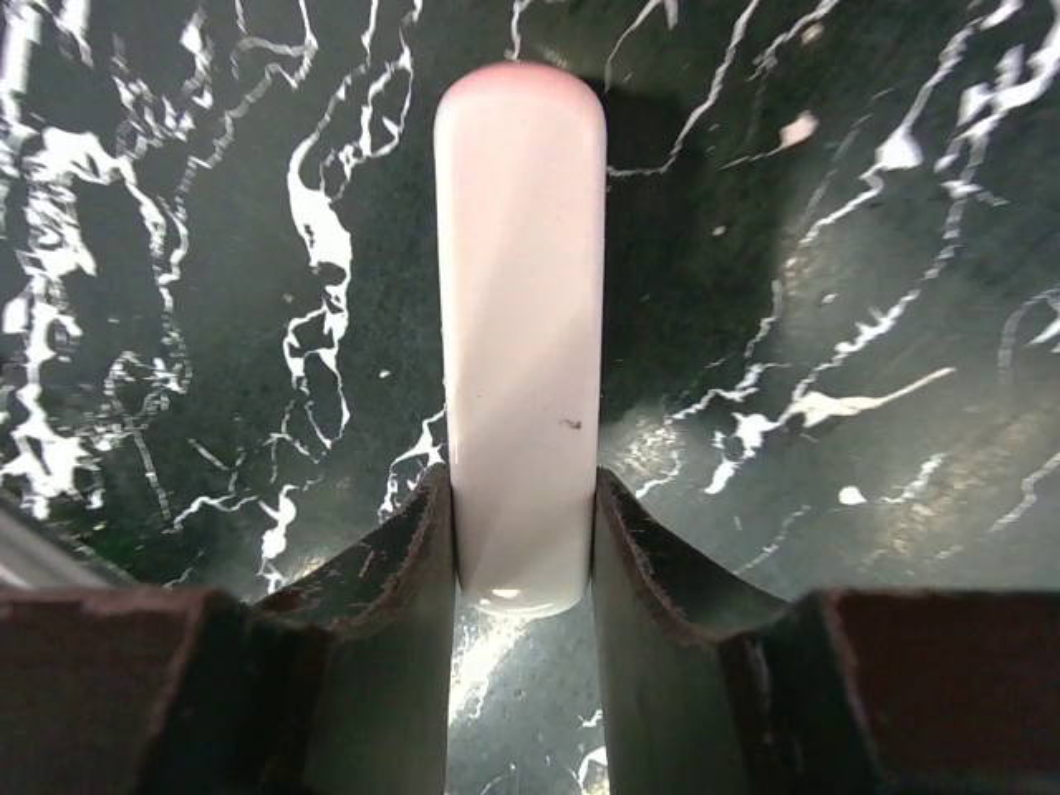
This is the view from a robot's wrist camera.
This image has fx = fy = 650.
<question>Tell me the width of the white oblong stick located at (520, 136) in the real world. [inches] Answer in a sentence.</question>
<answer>The breadth of the white oblong stick located at (520, 136) is about 1.2 inches.</answer>
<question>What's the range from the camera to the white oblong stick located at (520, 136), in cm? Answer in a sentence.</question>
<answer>The white oblong stick located at (520, 136) has a depth from the camera of 11.3 centimetres.</answer>
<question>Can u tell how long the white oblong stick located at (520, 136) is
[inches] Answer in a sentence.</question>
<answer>The true length of the white oblong stick located at (520, 136), not its pixel size, is 4.2 inches.</answer>
